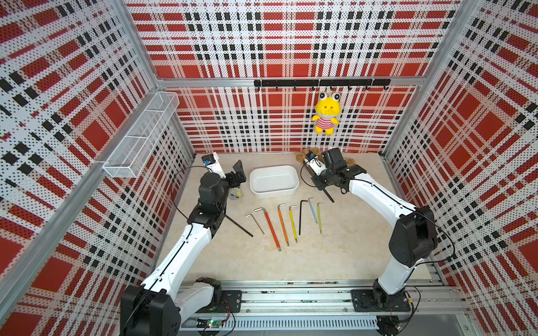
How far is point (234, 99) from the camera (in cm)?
101.0
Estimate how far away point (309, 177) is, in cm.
113.3
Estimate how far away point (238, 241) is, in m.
0.909
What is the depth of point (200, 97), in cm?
99.3
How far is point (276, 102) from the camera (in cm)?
102.5
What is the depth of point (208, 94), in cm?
97.7
